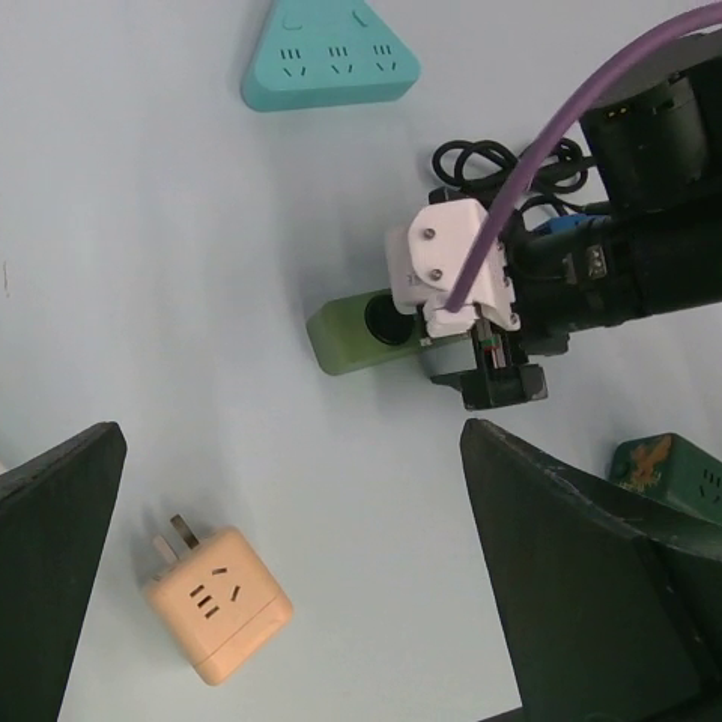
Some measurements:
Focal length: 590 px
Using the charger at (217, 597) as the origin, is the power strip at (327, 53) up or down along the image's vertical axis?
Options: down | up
up
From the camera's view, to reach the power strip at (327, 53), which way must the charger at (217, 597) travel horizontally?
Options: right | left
right
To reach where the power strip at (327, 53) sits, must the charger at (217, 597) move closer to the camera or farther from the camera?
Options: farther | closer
farther
